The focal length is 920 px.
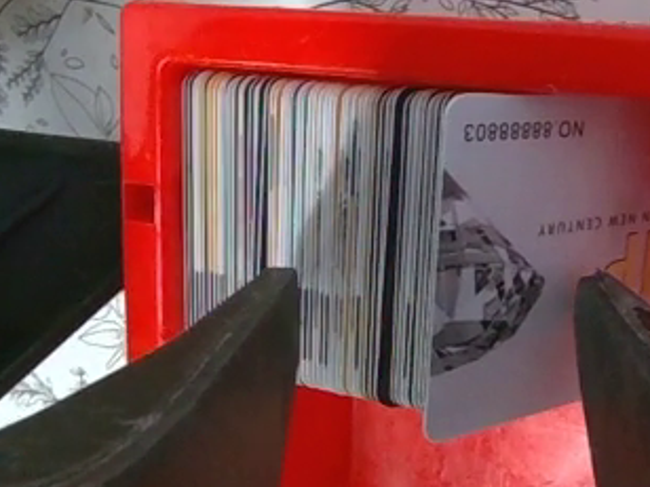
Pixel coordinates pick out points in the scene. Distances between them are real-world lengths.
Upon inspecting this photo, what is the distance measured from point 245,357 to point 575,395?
70 millimetres

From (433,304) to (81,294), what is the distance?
0.080 metres

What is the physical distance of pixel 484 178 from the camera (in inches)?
5.30

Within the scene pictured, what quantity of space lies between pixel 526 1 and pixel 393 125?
8.2cm

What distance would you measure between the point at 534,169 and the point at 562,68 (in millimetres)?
17

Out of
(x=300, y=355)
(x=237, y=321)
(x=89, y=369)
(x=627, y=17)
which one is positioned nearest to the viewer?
(x=237, y=321)

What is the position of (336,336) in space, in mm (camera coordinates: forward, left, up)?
(156, -3, -15)

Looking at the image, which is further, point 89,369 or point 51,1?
point 89,369

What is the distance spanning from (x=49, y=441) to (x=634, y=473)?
61mm

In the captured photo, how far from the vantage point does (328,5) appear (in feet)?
0.743

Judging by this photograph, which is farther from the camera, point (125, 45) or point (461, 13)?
point (461, 13)

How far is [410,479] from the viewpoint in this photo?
24.5cm

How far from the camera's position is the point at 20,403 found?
0.306 m

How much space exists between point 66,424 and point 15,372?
94 millimetres

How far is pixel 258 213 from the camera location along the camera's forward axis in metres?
0.157

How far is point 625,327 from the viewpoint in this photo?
0.358 feet

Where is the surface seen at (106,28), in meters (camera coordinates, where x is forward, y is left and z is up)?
(0.259, 0.060, 0.060)

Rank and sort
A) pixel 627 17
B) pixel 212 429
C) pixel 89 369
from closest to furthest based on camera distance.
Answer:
pixel 212 429 → pixel 627 17 → pixel 89 369

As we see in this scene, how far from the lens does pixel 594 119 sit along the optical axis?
0.460 feet

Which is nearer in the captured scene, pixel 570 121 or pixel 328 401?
pixel 570 121

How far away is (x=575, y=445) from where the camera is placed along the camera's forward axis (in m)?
0.221

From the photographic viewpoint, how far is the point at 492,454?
23.2cm

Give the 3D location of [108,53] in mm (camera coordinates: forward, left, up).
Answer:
(261, 59, 53)
